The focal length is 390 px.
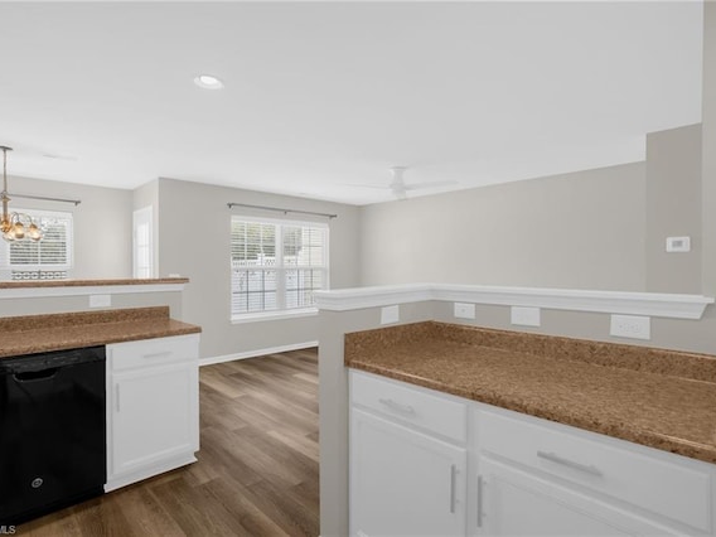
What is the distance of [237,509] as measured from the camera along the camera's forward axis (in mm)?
2197

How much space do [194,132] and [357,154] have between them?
1.49 m

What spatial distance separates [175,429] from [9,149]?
325cm

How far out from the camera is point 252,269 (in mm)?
5990

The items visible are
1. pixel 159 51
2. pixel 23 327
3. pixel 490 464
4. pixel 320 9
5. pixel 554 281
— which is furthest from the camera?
pixel 554 281

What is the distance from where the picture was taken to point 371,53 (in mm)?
2064

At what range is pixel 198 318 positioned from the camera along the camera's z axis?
5.27 metres

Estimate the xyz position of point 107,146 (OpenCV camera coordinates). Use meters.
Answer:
(-2.31, -1.13, 3.70)

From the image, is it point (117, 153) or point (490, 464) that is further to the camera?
point (117, 153)

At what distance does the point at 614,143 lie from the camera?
3521 mm

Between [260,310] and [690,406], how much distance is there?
5538 mm

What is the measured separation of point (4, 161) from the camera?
4.07m

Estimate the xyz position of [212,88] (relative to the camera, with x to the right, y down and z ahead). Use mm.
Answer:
(-907, -1121, 2480)

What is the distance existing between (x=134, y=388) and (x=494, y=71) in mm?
2818

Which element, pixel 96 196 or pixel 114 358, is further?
pixel 96 196

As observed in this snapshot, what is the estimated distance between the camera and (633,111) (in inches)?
110

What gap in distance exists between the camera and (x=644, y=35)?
6.23ft

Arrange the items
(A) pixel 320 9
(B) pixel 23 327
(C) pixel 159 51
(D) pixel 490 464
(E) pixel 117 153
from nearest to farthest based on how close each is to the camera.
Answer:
1. (D) pixel 490 464
2. (A) pixel 320 9
3. (C) pixel 159 51
4. (B) pixel 23 327
5. (E) pixel 117 153

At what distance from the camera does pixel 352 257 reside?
7.25 meters

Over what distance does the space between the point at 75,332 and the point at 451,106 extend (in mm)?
2874

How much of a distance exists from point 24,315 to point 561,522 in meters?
3.05

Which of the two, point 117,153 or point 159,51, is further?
point 117,153

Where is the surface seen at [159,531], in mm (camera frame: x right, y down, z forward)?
(-1007, 1335, 2022)
